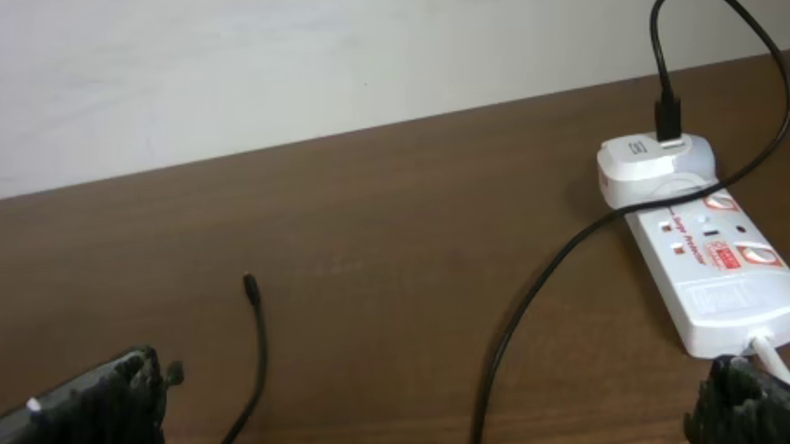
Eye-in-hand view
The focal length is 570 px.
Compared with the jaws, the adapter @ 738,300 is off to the right.
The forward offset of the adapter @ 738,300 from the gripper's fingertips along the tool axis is 16.1 cm.
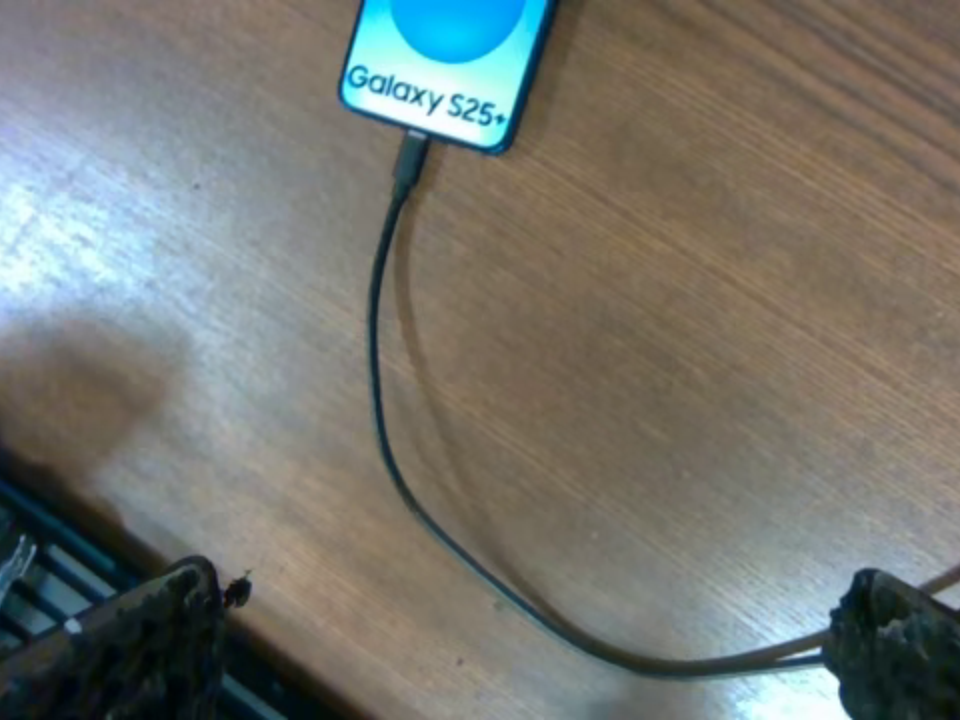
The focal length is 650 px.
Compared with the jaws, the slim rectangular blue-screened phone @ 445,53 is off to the left.
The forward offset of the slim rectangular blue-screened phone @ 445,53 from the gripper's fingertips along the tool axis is 20.2 cm.
